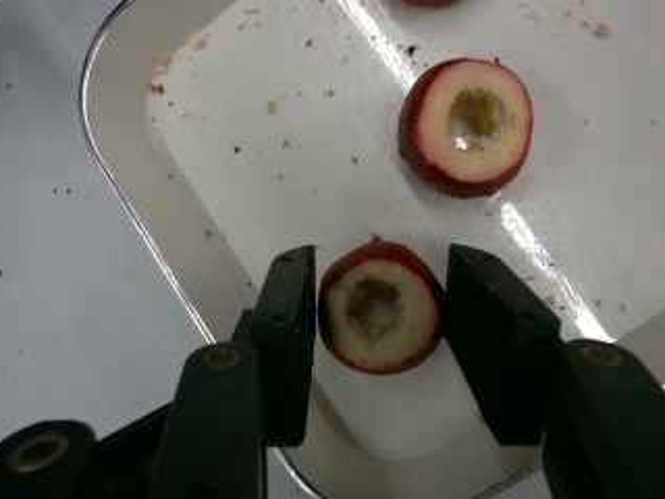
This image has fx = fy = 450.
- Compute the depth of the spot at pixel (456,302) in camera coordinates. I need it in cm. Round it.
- About 9 cm
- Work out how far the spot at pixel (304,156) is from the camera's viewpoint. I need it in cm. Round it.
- About 12 cm
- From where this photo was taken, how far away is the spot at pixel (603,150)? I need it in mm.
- About 108 mm
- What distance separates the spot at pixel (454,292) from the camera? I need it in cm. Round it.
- About 9 cm
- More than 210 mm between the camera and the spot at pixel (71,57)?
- No
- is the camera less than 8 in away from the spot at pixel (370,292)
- Yes
